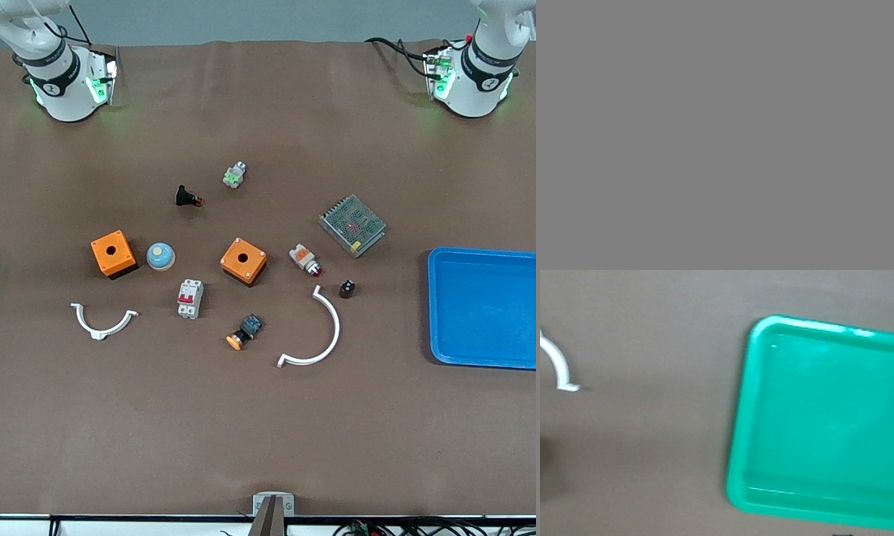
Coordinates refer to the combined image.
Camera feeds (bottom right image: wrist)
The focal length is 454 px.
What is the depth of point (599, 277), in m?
0.582
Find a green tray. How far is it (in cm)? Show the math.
Location: (860, 426)
Edges: (841, 523), (873, 331)
Apparent span = √((873 - 841)² + (523 - 331)²) = 195 px
Real span ≈ 26.1 cm
Depth = focal length × real span / apparent span = 454 × 26.1 / 195 = 60.8 cm
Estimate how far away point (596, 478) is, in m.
0.609
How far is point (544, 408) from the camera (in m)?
0.594
